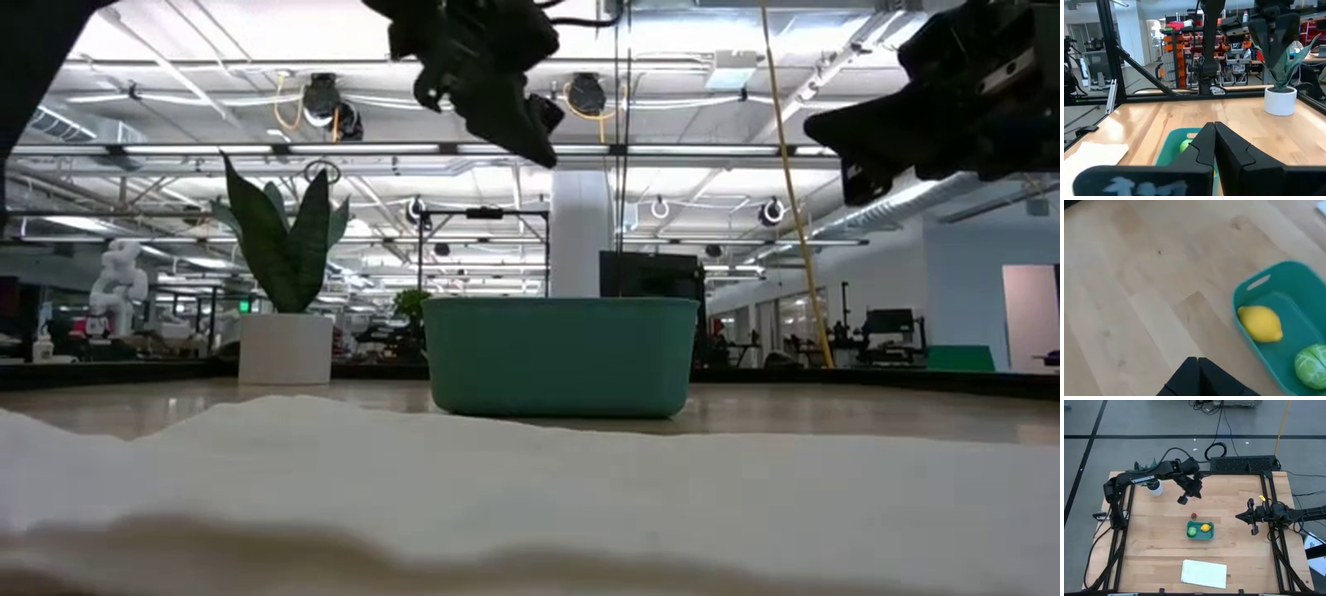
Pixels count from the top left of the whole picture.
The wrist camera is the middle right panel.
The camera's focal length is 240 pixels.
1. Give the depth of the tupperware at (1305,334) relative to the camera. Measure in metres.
The depth is 0.298 m.
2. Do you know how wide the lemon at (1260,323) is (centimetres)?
4.3 cm, roughly.
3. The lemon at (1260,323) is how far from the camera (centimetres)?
Looks like 26.7 cm.
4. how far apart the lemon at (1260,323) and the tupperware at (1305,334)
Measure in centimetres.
7.6 cm
